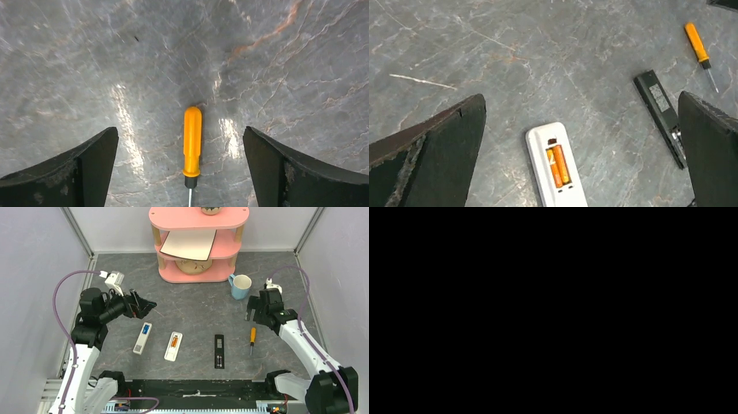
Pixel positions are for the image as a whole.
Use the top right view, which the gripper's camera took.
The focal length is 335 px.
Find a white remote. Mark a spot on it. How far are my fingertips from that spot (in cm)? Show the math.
Where the fingertips would meet: at (579, 99), depth ≈ 14.9 cm
White remote: at (559, 193), depth ≈ 37.2 cm
Ahead = object depth - fingertip depth = 37.2 - 14.9 = 22.3 cm
Right of the fingertips ≈ -2.6 cm
Down from the fingertips ≈ 13.5 cm
Distance = √(ahead² + right² + down²) = √(22.3² + (-2.6)² + 13.5²) = 26.2 cm
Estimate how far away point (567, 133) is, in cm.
42.6
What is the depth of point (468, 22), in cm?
41.6
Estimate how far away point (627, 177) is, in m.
0.444
